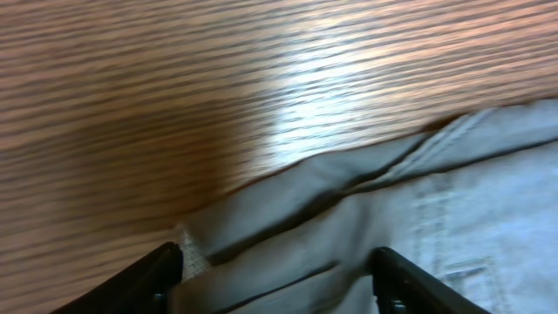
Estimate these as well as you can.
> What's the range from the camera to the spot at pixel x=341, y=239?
around 11.0cm
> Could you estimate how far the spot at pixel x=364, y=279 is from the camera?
around 11.3cm
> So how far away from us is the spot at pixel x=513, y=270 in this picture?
around 12.5cm
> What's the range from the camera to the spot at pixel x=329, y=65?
around 10.8cm
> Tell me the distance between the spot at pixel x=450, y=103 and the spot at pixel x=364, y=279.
around 8.0cm
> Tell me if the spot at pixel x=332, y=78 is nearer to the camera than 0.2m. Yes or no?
yes
